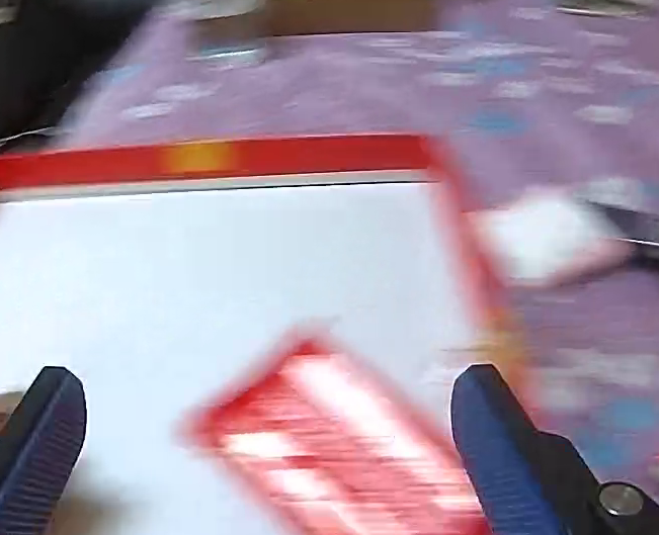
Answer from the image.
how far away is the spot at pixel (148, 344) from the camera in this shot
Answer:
Approx. 24.8 cm
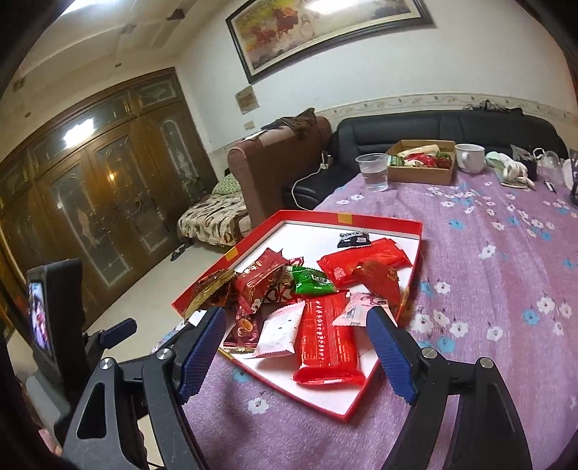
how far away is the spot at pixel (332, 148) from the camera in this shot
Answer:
Approx. 160.5 cm
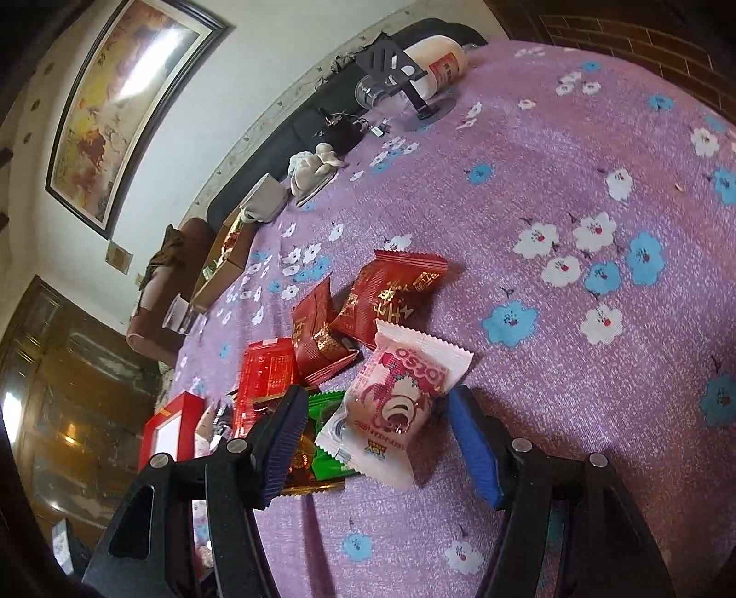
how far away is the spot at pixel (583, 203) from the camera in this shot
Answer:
Approx. 11.6 cm
